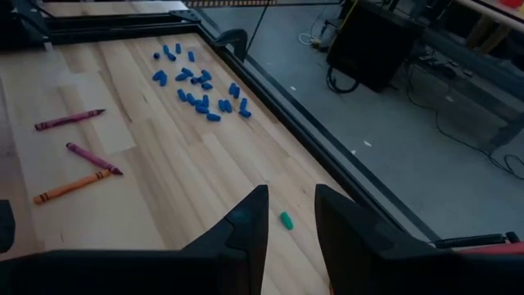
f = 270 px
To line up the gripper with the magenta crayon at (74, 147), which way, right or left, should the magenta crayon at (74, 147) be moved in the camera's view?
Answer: right
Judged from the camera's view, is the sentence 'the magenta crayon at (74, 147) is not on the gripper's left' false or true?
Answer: false
